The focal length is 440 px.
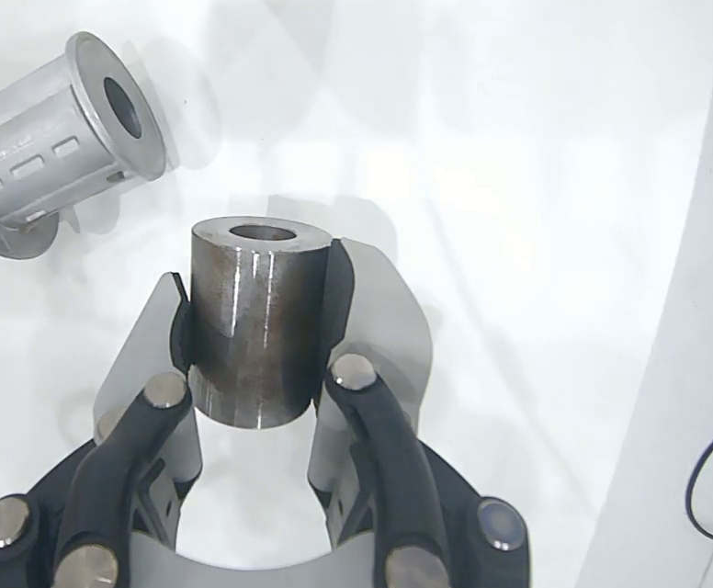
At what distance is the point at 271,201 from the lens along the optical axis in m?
0.153

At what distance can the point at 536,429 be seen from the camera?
0.173 metres

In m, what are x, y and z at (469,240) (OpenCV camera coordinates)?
(0.036, -0.017, 0.153)

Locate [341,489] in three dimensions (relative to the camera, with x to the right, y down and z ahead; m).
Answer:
(-0.003, 0.036, 0.086)

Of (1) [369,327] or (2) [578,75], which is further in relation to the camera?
(2) [578,75]

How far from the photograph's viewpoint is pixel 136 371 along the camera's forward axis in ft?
0.286

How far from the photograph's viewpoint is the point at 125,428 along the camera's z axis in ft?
0.239

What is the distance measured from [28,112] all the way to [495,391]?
0.174 m

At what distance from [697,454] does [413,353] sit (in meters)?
0.987

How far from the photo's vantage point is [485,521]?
73 mm

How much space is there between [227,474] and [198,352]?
0.101 m

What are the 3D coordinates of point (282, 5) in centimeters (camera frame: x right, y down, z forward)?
(-2.3, -9.1, 13.1)

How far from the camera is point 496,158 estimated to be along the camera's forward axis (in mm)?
144

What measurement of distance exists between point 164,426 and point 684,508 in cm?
107.0

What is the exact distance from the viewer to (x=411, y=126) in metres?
0.142

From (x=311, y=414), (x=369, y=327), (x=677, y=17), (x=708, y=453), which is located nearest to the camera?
(x=369, y=327)

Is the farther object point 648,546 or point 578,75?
point 648,546

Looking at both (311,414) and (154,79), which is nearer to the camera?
(154,79)

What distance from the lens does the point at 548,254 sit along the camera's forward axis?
153mm

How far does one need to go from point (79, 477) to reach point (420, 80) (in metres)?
0.134

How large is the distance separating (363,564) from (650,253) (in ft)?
0.440

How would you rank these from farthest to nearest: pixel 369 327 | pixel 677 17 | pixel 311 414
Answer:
1. pixel 311 414
2. pixel 677 17
3. pixel 369 327

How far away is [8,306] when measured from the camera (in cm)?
17.5
